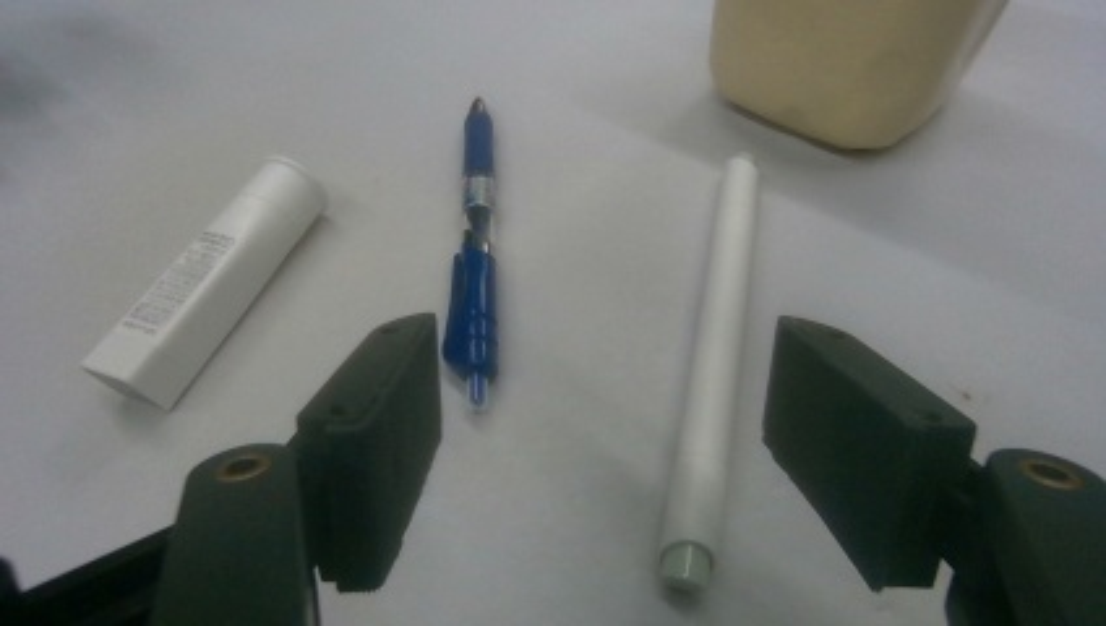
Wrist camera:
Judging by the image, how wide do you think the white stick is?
13 mm
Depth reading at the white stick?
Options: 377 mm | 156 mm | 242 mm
156 mm
